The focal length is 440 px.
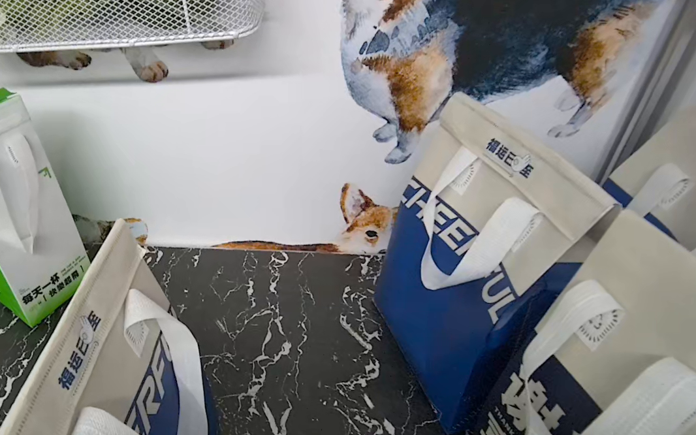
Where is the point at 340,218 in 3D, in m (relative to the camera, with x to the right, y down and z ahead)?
(-0.018, 0.003, 0.704)

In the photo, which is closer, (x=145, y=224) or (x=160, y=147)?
(x=160, y=147)

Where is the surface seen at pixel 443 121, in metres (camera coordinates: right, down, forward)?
(0.087, -0.087, 0.501)

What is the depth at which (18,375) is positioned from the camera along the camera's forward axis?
0.447 meters

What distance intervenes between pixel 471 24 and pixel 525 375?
1.234 ft

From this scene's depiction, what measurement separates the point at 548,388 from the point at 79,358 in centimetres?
32.7

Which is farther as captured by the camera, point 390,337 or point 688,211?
point 390,337

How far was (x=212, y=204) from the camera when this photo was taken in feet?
2.207

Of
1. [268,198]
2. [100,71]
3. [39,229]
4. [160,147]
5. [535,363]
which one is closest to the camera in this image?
[535,363]

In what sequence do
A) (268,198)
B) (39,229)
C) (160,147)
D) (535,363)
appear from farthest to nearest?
1. (268,198)
2. (160,147)
3. (39,229)
4. (535,363)

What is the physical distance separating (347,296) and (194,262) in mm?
236

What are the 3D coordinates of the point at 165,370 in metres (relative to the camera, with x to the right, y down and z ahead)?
(-0.140, 0.110, 0.309)

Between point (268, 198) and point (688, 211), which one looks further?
point (268, 198)

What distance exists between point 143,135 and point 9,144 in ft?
0.634

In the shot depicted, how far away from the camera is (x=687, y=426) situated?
27.5 cm

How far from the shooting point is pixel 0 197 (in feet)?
1.393

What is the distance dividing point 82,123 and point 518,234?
0.567 meters

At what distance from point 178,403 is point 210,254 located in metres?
0.366

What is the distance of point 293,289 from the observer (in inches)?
24.54

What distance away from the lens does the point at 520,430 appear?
38.1 cm

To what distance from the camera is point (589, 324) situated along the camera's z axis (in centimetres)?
33.4

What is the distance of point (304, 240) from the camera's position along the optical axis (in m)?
0.719

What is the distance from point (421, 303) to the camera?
1.643 feet
